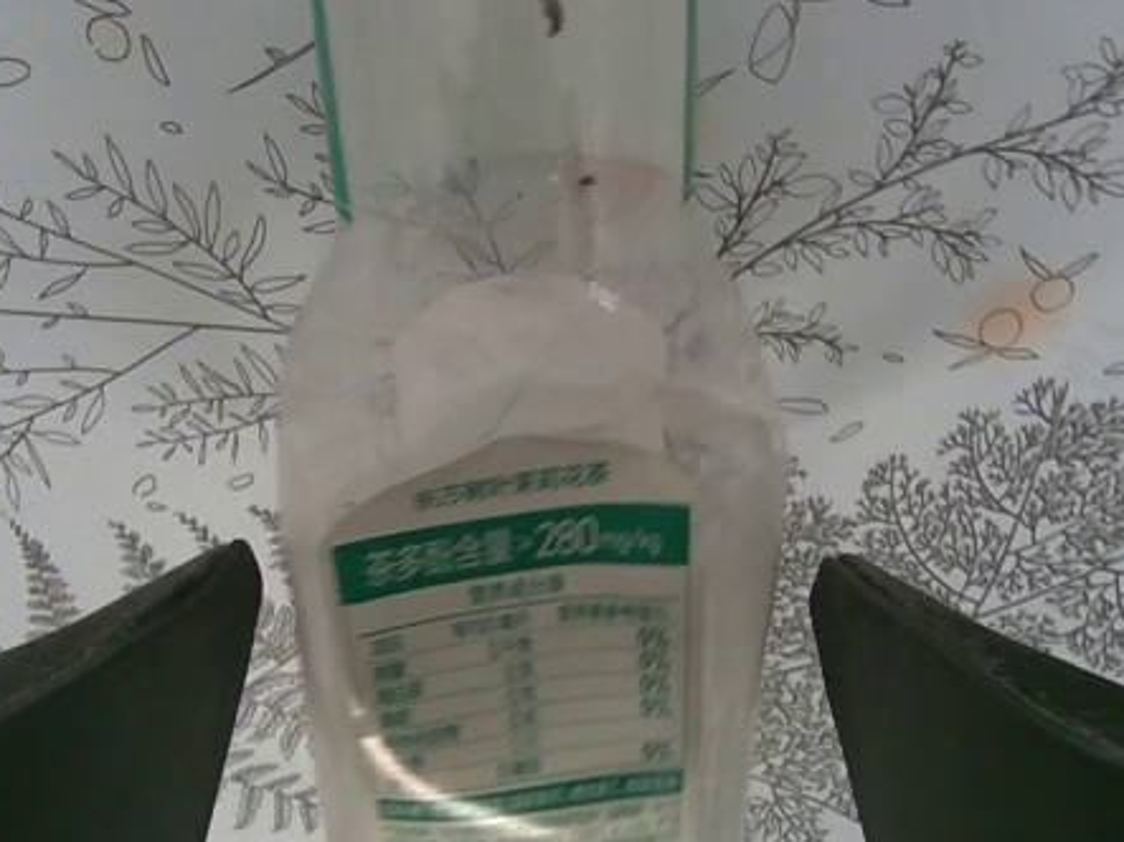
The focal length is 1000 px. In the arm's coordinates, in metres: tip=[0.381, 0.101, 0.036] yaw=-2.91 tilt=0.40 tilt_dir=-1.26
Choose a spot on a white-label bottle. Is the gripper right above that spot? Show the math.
White-label bottle: pixel (516, 675)
Spot straight below the gripper: (531, 568)
Offset right in the image ≈ 0.000 m
Offset up in the image ≈ 0.008 m (as if seen from straight overhead; perspective puts the point's pixel below the landing spot)
Image right, in the arm's axes = (cos(yaw), sin(yaw)) = (cos(-2.91), sin(-2.91)) = (-0.973, -0.230)
Image up, in the arm's axes = (-sin(yaw), cos(yaw)) = (0.230, -0.973)
Move = offset right × image right + offset up × image up = 0.000 × (-0.973, -0.230) + 0.008 × (0.230, -0.973) = (0.002, -0.008) m
New position = tip + move = (0.381, 0.101) + (0.002, -0.008) = (0.383, 0.093) m
Length of the move = √(0.002² + (-0.008)²) = 0.008 m
Lined up (within 0.02 m)? 0.008 < 0.02, so yes
